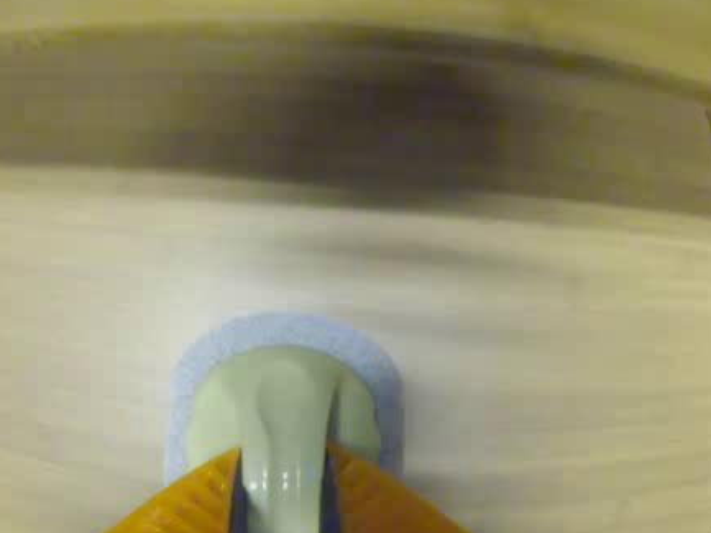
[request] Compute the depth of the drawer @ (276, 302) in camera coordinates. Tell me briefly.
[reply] Depth: 7.8 inches.
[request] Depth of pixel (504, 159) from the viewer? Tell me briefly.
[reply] 8.9 inches.
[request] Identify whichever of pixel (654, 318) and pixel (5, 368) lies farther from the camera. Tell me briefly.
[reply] Pixel (654, 318) is further away.
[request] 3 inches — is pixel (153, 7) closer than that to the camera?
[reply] nope
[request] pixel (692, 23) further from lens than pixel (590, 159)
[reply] nope
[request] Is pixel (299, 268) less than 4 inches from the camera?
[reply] nope
